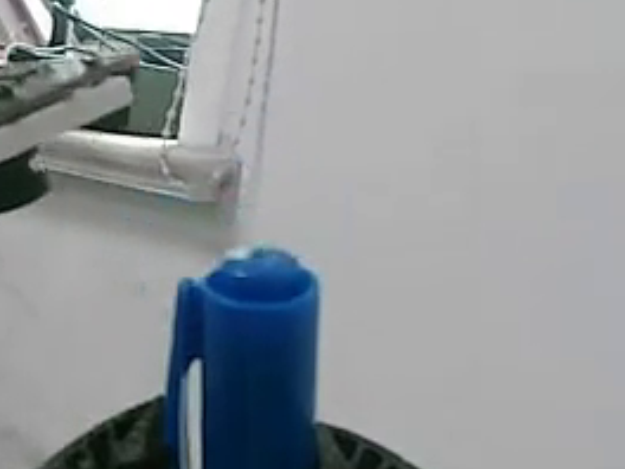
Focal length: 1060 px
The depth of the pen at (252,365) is 11 cm.
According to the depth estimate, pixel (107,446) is 11 cm from the camera.
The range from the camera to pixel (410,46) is 59 cm.
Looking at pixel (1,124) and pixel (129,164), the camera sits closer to pixel (1,124).
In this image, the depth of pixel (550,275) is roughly 52 cm.
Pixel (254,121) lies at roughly 66 cm from the camera.
